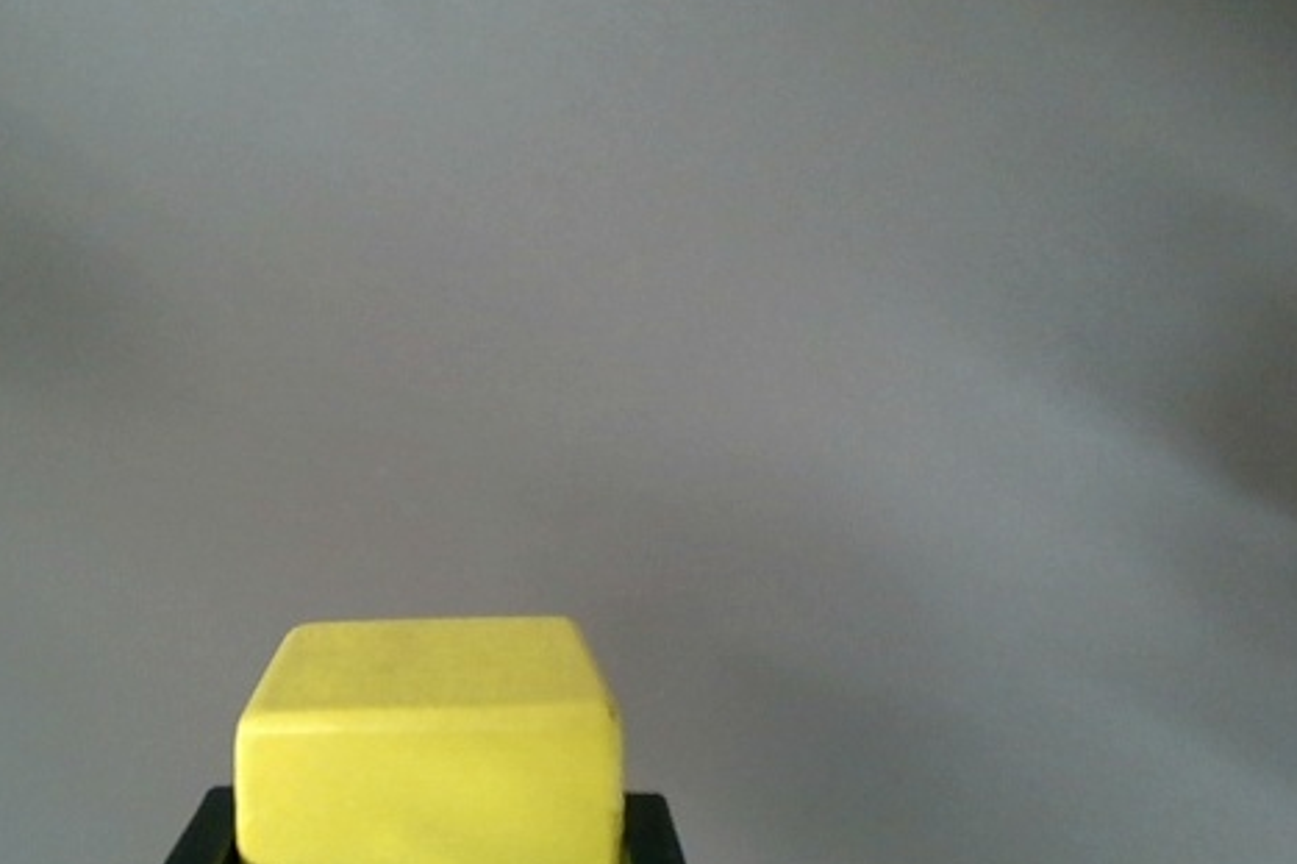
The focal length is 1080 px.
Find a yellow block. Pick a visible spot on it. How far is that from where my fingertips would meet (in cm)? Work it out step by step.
Where the fingertips would meet: at (444, 851), depth ≈ 16.4 cm
Yellow block: at (431, 782), depth ≈ 14.0 cm
Ahead = object depth − fingertip depth = 14.0 − 16.4 = -2.4 cm
Right of the fingertips ≈ 0.0 cm
Down from the fingertips ≈ -1.8 cm
Total distance = √(ahead² + right² + down²) = √((-2.4)² + 0.0² + (-1.8)²) = 3.0 cm
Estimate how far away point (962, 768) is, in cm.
47.7
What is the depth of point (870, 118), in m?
0.416
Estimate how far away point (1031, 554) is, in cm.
45.2
